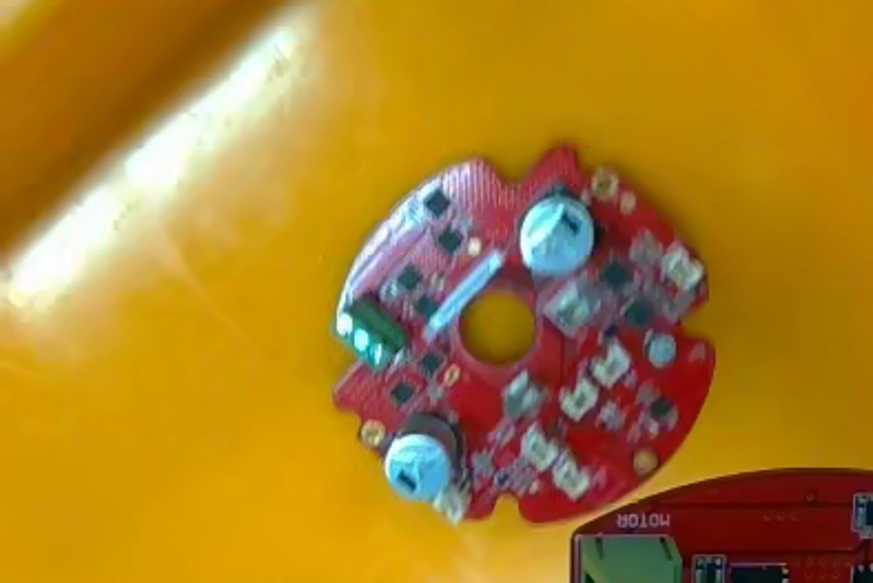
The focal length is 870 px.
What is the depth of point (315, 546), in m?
0.244
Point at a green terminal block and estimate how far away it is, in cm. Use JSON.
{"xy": [366, 331], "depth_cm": 20.8}
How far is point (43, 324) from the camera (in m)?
0.214
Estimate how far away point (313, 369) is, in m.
0.223
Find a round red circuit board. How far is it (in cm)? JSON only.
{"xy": [588, 411], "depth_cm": 21.7}
